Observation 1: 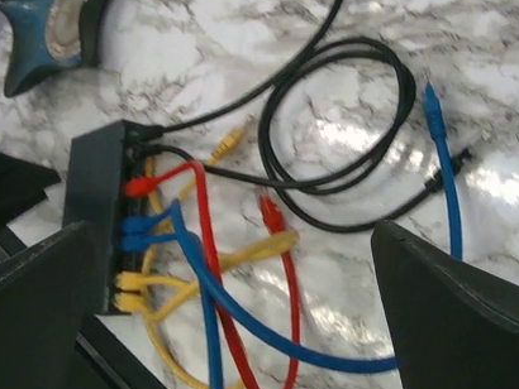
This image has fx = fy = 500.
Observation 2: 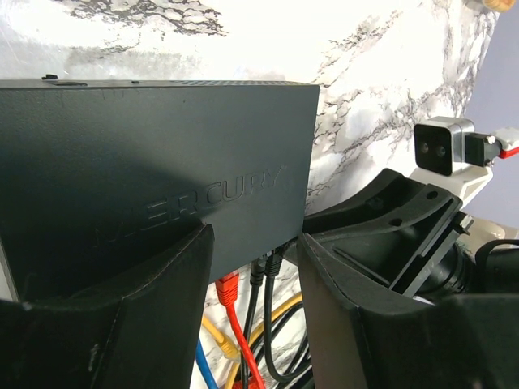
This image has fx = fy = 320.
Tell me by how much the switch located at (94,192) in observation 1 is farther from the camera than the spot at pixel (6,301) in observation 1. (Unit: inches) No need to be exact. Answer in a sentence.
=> Along the viewing axis, the switch located at (94,192) in observation 1 lies beyond the spot at pixel (6,301) in observation 1 by 13 inches.
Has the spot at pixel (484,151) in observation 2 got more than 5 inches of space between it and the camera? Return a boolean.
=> true
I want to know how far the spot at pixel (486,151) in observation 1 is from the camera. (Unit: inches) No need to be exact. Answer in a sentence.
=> The camera sees the spot at pixel (486,151) in observation 1 at a depth of 11 inches.
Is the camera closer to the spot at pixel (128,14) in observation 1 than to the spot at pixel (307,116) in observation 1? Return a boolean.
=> false
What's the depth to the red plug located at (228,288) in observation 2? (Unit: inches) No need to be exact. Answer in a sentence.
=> The red plug located at (228,288) in observation 2 sits 8 inches from the camera.
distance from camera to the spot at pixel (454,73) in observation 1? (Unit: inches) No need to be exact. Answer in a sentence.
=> Looking through the camera, the spot at pixel (454,73) in observation 1 is about 12 inches away.
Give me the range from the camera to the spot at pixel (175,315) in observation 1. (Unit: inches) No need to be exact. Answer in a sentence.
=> The picture puts the spot at pixel (175,315) in observation 1 at a depth of 16 inches.
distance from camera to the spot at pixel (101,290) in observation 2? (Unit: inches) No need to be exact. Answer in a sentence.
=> The camera is separated from the spot at pixel (101,290) in observation 2 by 3 inches.
